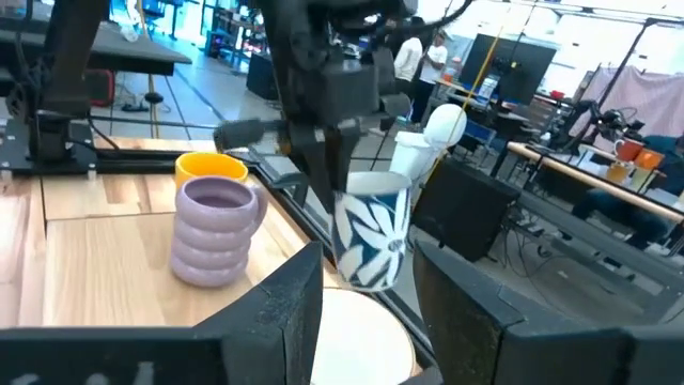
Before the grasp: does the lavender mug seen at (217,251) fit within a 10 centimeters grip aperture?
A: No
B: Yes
B
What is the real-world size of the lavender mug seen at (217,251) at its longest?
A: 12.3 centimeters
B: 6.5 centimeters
A
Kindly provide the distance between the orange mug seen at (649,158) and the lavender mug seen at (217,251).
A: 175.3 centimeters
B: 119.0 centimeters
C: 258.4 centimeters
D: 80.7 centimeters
C
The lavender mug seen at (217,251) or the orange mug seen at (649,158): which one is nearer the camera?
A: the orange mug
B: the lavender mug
B
